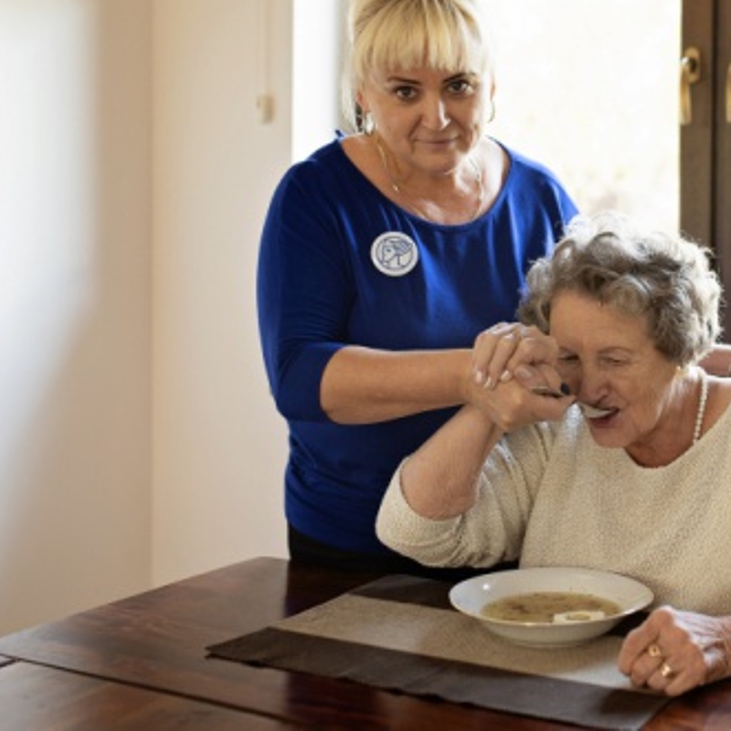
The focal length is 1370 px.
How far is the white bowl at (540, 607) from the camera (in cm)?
173.5
